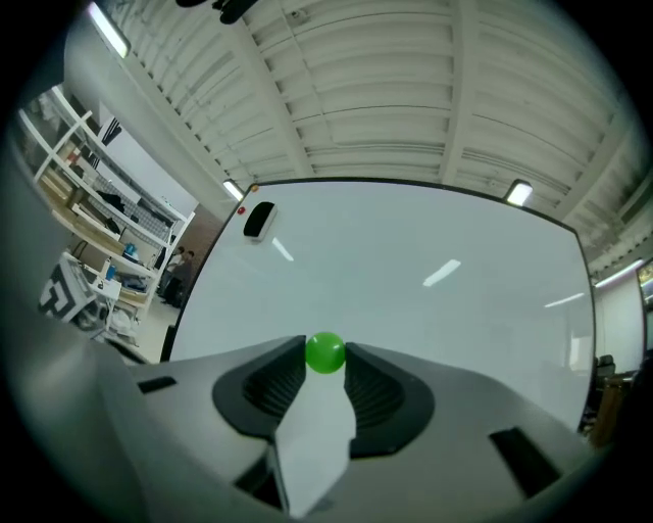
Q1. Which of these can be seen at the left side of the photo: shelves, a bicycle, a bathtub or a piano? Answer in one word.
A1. Shelves

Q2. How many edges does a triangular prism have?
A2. Nine edges

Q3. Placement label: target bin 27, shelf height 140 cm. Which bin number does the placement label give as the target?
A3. The label gives bin 27 as the target.

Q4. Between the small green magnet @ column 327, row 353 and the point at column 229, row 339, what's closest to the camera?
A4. the small green magnet @ column 327, row 353

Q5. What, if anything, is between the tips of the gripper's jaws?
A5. A small, round green object is between the tips of the jaws.

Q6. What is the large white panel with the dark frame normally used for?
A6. It is normally used for writing and drawing on with dry-erase markers.

